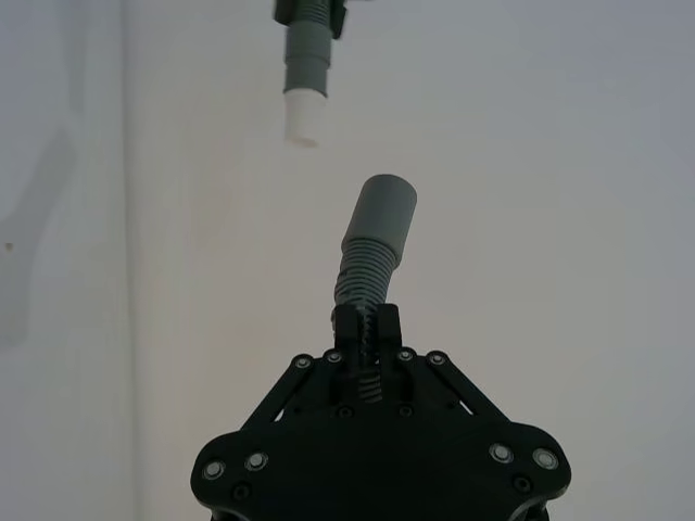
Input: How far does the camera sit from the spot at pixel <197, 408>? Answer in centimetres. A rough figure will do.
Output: Approximately 40 cm.
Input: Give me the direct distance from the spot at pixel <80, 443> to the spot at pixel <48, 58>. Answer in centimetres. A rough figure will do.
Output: Approximately 23 cm.
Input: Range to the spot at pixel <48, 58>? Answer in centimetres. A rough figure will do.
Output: Approximately 24 cm.
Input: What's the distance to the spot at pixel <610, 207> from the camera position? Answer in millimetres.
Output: Approximately 484 mm.
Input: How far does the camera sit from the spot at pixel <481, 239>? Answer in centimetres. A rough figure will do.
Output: Approximately 49 cm.
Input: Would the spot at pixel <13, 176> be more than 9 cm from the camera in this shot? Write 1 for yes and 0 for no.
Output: 1
